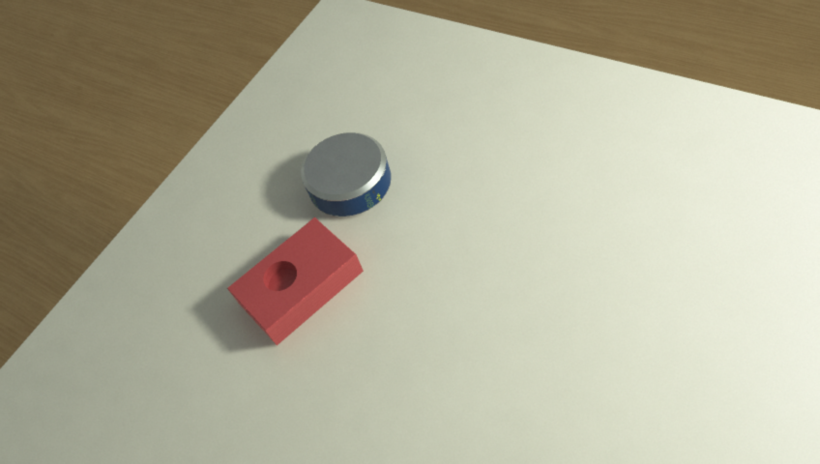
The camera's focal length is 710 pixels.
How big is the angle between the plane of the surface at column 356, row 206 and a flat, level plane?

90°

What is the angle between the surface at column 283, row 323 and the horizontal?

89°

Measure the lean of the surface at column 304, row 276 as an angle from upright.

90°

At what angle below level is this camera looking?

55°

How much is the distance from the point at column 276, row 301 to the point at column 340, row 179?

5 inches

